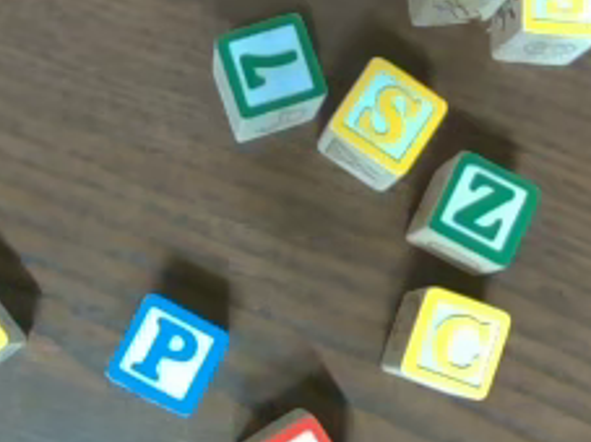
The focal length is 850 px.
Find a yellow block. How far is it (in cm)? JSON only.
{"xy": [456, 339], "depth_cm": 27.3}
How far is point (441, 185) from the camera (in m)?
0.281
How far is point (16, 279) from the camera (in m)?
0.297
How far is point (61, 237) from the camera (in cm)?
29.9
